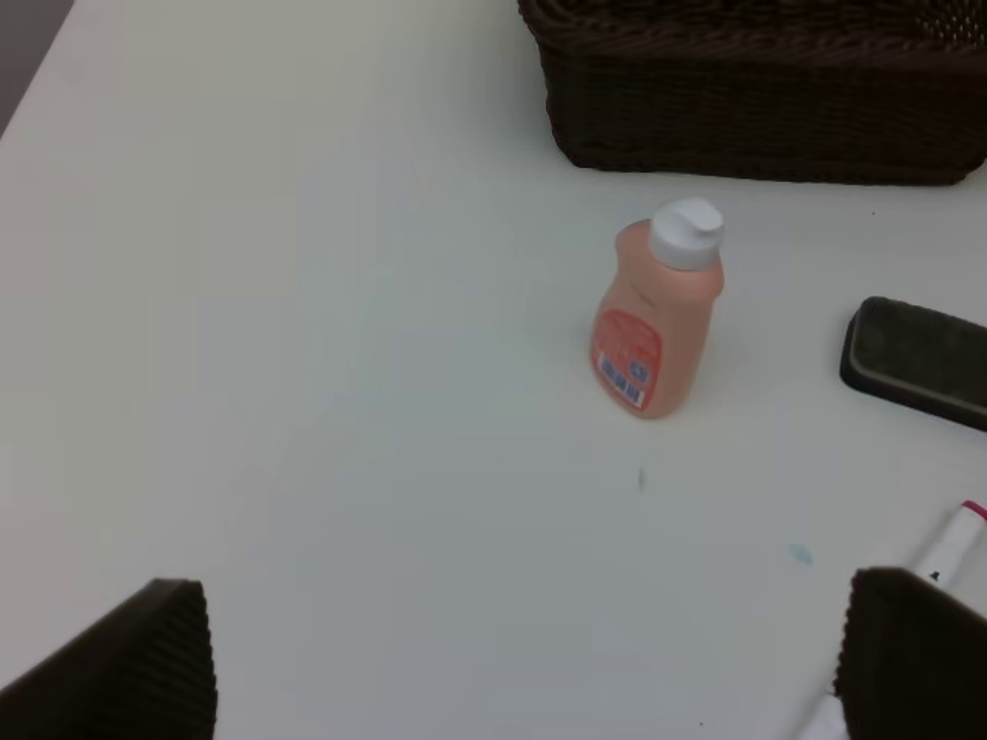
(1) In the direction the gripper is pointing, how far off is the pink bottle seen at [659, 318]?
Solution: Around 24.3 cm.
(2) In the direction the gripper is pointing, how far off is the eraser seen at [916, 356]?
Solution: Around 30.2 cm.
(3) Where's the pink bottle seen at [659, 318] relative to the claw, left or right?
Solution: Right.
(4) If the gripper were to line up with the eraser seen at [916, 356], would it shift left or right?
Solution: Right.
